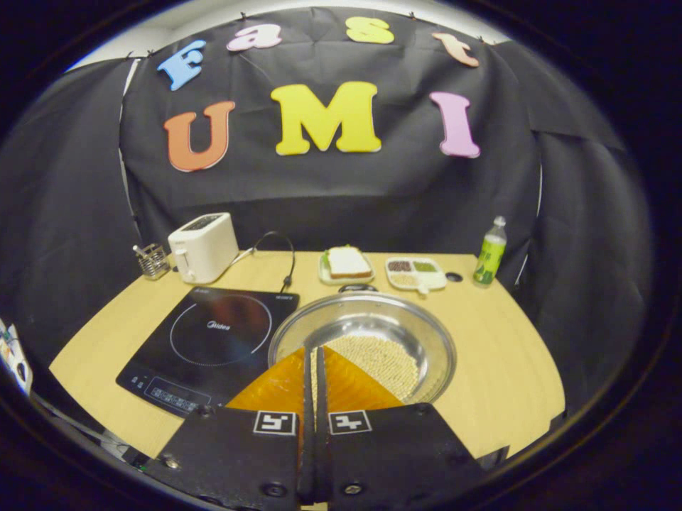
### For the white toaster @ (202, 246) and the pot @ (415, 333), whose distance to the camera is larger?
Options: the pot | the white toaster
the white toaster

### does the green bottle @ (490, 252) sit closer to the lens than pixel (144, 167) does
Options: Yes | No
Yes

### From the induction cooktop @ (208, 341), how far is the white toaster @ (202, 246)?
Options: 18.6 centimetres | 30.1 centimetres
30.1 centimetres

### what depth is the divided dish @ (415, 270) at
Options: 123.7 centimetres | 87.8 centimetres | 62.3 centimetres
62.3 centimetres

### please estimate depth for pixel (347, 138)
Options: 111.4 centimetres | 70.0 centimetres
70.0 centimetres

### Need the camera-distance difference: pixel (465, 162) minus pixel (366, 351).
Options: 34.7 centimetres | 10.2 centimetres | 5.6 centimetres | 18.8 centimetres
34.7 centimetres

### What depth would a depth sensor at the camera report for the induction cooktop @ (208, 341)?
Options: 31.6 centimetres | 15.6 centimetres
31.6 centimetres

